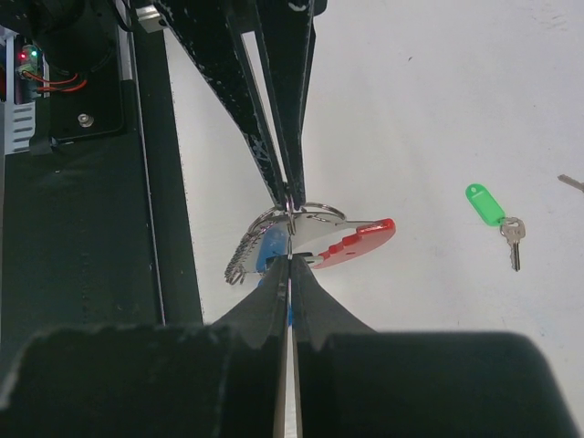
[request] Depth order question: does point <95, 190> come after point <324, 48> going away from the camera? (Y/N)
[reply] N.
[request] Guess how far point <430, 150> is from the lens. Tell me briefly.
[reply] About 0.372 metres from the camera.
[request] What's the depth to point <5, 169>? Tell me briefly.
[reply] Somewhere near 0.336 metres.
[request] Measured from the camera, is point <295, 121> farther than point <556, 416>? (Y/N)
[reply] Y.
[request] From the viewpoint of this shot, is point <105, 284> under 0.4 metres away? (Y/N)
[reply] Y.
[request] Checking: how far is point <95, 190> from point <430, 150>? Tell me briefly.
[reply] Somewhere around 0.337 metres.
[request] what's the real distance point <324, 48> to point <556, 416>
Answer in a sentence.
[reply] It comes to 0.432 metres.
